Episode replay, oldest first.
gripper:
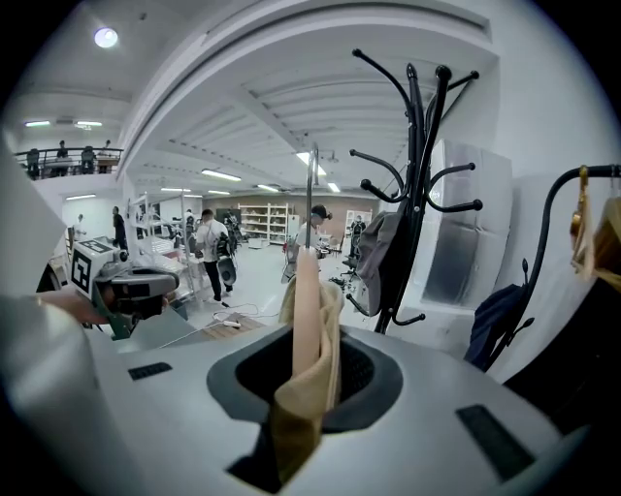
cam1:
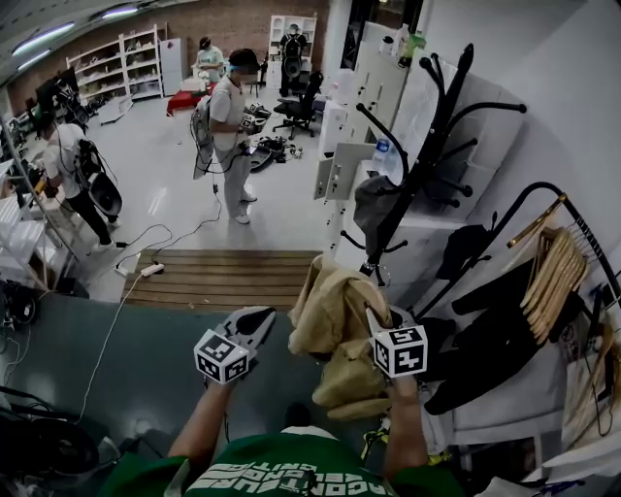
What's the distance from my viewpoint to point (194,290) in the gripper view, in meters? 2.2 meters
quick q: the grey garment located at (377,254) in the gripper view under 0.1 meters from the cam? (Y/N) N
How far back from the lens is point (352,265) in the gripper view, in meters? 3.7 meters
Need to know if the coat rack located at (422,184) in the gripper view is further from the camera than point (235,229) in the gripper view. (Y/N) N
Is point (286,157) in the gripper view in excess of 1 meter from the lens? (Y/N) Y
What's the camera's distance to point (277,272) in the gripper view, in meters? 3.8 meters
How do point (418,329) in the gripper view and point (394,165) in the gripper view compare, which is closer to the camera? point (418,329) in the gripper view
